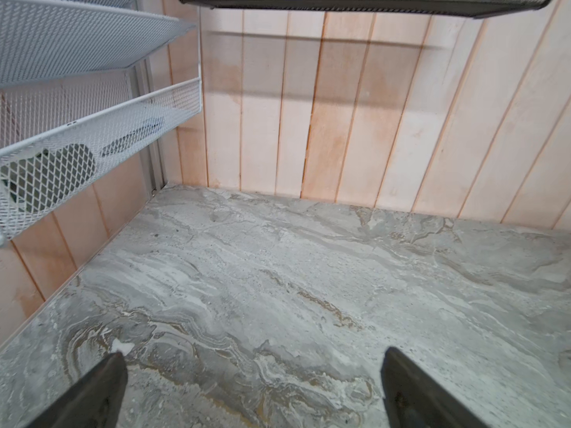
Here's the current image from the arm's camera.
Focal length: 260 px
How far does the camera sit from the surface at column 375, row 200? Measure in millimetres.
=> 486
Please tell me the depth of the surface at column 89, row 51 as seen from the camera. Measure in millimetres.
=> 219
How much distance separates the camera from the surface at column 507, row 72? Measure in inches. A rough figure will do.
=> 15
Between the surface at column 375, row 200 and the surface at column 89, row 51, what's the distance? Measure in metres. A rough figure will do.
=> 0.44
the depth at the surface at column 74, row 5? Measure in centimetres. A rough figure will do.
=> 14
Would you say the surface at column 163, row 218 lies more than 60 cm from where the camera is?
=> No.
